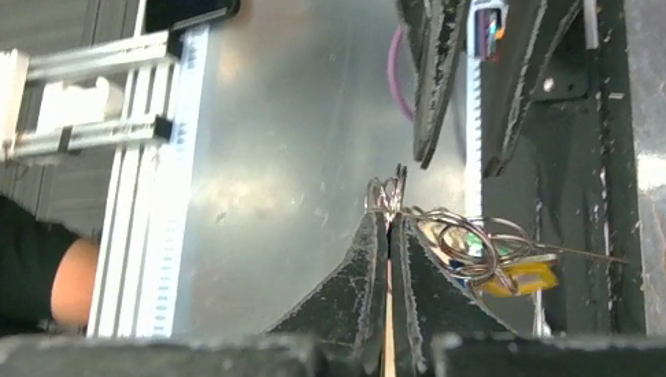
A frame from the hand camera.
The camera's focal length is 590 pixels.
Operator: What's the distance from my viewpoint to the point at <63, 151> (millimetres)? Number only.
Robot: 805
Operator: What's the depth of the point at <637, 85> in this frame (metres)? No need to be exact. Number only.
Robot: 0.51
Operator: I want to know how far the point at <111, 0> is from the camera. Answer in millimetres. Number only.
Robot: 2096
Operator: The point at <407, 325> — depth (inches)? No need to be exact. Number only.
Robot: 3
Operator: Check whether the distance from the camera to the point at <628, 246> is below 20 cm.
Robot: nope
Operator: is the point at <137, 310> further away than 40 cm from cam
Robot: yep
